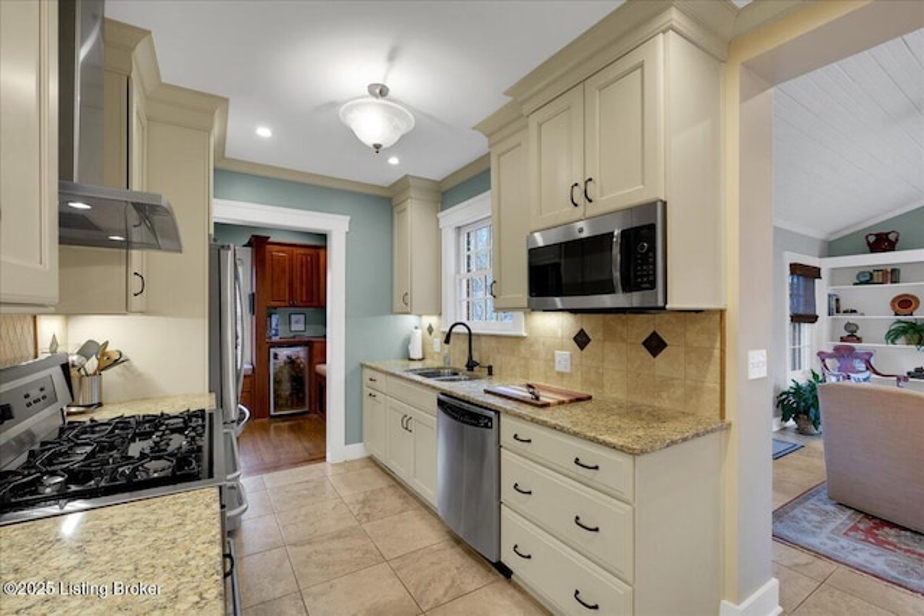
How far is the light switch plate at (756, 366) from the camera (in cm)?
187.5
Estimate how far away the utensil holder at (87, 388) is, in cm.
202.3
